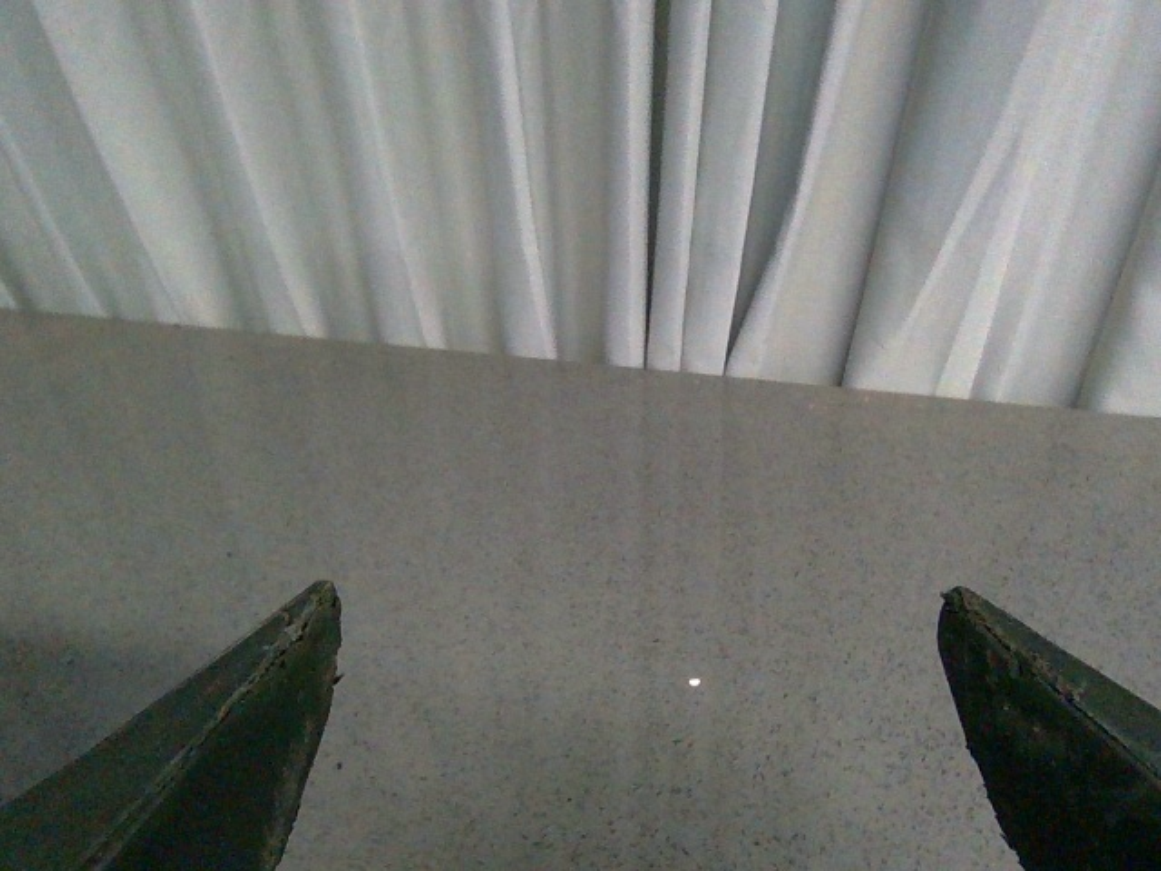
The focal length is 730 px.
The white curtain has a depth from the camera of 517mm.
